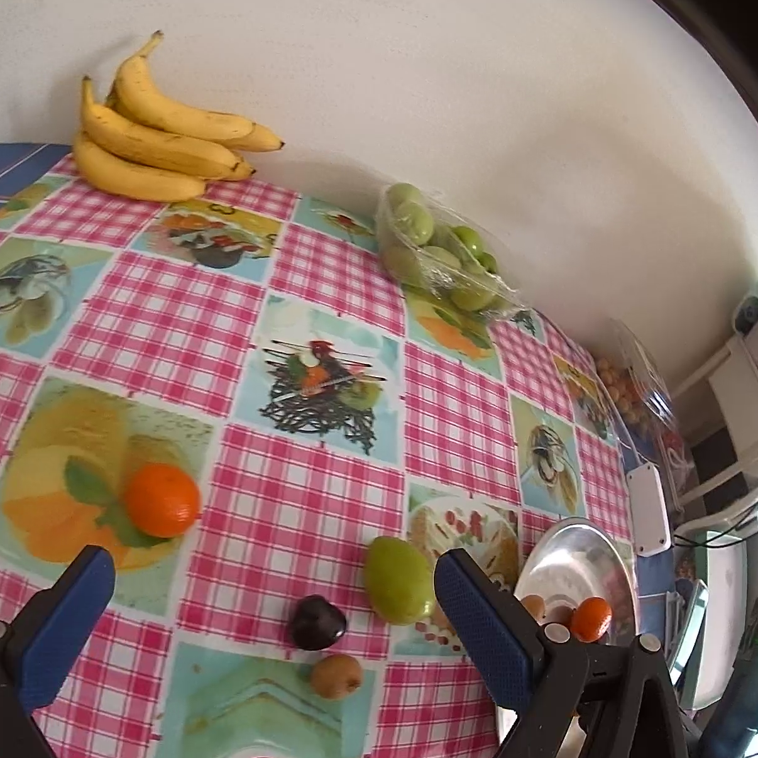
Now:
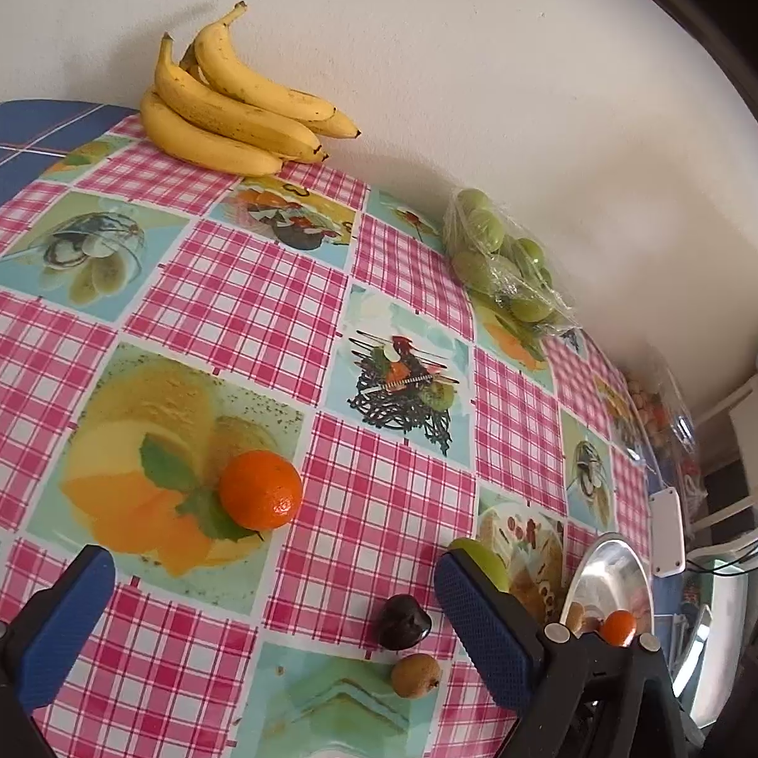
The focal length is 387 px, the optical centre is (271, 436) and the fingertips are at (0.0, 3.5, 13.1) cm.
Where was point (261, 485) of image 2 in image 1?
[156, 495]
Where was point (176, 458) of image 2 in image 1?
[94, 476]
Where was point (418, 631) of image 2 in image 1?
[332, 632]
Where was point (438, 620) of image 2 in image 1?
[364, 619]
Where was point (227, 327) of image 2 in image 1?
[142, 352]
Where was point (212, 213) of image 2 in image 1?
[135, 244]
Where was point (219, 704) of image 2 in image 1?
[142, 699]
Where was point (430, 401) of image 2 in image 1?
[351, 402]
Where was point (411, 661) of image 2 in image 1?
[330, 661]
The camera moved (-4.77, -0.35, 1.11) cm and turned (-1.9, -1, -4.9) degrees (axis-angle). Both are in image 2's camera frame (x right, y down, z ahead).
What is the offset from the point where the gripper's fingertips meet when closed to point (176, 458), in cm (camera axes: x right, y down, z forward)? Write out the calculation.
Same point in image 1: (94, 476)
Lens distortion: too large to triangulate
Depth by eye ≈ 18.5 cm
Right of the camera ≈ -4.7 cm
Down from the camera ≈ 1.1 cm
From the fingertips = (right, down, depth) − fingertips = (-4.7, 1.1, 18.5) − (0.0, 3.5, 13.1) = (-4.7, -2.4, 5.4) cm
Between the fingers? no
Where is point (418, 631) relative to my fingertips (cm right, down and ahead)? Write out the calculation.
Same point in image 1: (332, 632)
Lens distortion: too large to triangulate
Depth by eye ≈ 16.1 cm
Right of the camera ≈ 7.1 cm
Down from the camera ≈ 9.5 cm
From the fingertips = (right, down, depth) − fingertips = (7.1, 9.5, 16.1) − (0.0, 3.5, 13.1) = (7.1, 6.0, 3.0) cm
Between the fingers? no
